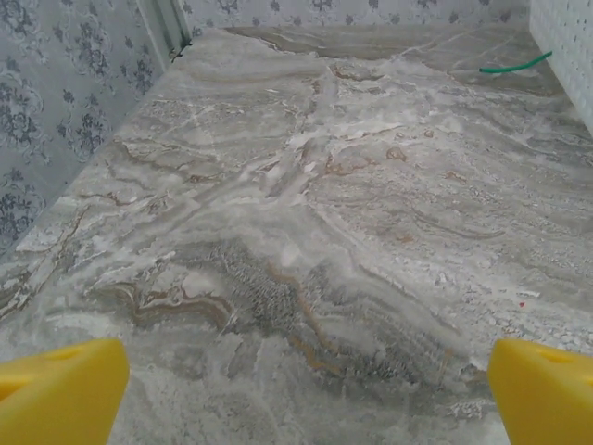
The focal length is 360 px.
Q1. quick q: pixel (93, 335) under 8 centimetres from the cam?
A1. No.

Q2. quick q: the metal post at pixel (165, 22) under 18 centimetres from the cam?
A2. No.

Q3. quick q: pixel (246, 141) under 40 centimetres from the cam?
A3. Yes.

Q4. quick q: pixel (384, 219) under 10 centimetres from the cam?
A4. No.

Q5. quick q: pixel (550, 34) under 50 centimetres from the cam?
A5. Yes.

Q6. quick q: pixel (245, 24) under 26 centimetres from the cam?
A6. No.

